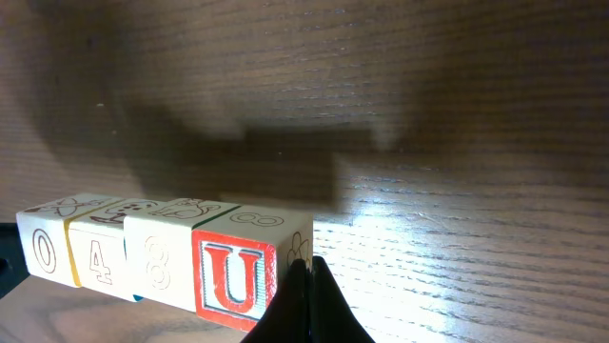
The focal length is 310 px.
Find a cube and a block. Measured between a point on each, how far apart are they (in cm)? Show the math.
Cube: at (159, 228), depth ≈ 10.0 cm
Block: at (248, 244), depth ≈ 8.9 cm
Gap in the image plane ≈ 3.1 cm
Depth gap = 10.0 − 8.9 = 1.1 cm
Straight-line distance = √(gap in the image plane² + depth gap²) = √(3.1² + 1.1²) = 3.3 cm
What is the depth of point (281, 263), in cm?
9.0
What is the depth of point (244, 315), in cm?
9.3
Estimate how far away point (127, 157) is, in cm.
17.8
